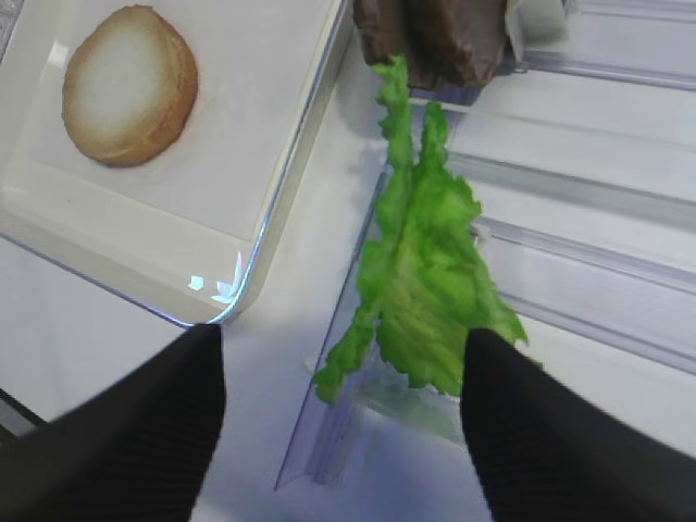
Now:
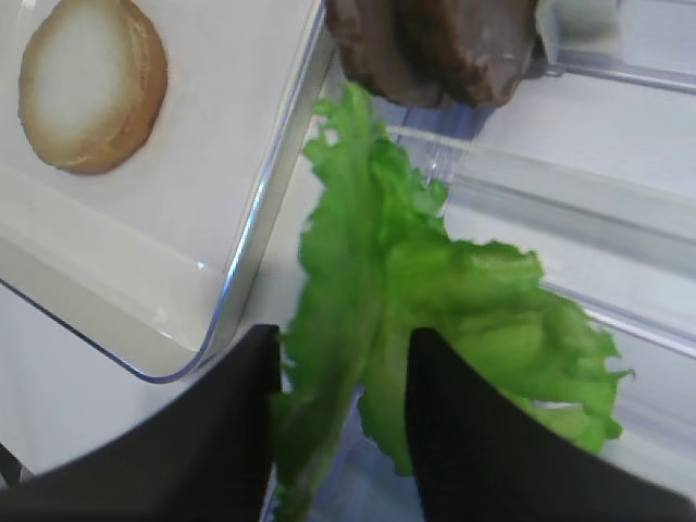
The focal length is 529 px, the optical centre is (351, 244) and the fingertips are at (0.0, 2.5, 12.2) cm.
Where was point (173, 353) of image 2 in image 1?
[204, 310]
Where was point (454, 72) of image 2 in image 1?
[448, 53]
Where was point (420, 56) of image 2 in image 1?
[421, 46]
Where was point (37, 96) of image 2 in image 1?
[80, 100]
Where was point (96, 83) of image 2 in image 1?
[136, 87]
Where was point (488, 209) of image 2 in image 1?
[471, 176]
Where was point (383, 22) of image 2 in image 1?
[395, 17]
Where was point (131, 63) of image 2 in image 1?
[169, 70]
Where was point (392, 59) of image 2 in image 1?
[401, 46]
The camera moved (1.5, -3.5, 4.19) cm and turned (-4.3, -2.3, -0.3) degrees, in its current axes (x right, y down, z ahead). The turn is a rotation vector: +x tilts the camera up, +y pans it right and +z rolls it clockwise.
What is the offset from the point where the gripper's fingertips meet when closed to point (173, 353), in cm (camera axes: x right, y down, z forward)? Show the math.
Match in image 1: (204, 310)
Lens distortion: small
Corrected for the turn = (204, 310) rotated by (4.3, 2.3, 0.3) degrees = (227, 269)
Shift in y = 269 − 353 = -84 px
Pixels from centre = 269 − 244 = 25 px
Depth = (focal length × move down − pixels from centre × move ahead) / shift = (529 × (-3.5) − 25 × 4.19) / (-84) = (-1851.5 − 104.75) / (-84) = -1956.25 / (-84) = 23.3 cm
Right of the camera = (x − centre x) × depth / focal length = (173 − 351) × 23.3 / 529 = -7.8 cm
Down from the camera = (y − centre y) × depth / focal length = (353 − 244) × 23.3 / 529 = 4.8 cm
Offset = (right, down, depth) − fingertips = (-7.8, 4.8, 23.3) − (0.0, 2.5, 12.2) = (-7.8, 2.3, 11.1) cm
Between the fingers? no
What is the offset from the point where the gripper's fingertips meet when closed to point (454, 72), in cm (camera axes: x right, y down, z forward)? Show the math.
Match in image 1: (448, 53)
Lens distortion: small
Corrected for the turn = (448, 53) rotated by (4.3, 2.3, 0.3) degrees = (475, 6)
Shift in y = 6 − 72 = -66 px
Pixels from centre = 6 − 244 = -238 px
Depth = (focal length × move down − pixels from centre × move ahead) / shift = (529 × (-3.5) − (-238) × 4.19) / (-66) = (-1851.5 − (-997.22)) / (-66) = -854.28 / (-66) = 12.9 cm
Right of the camera = (x − centre x) × depth / focal length = (454 − 351) × 12.9 / 529 = 2.5 cm
Down from the camera = (y − centre y) × depth / focal length = (72 − 244) × 12.9 / 529 = -4.2 cm
Offset = (right, down, depth) − fingertips = (2.5, -4.2, 12.9) − (0.0, 2.5, 12.2) = (2.5, -6.7, 0.7) cm
Between the fingers? no
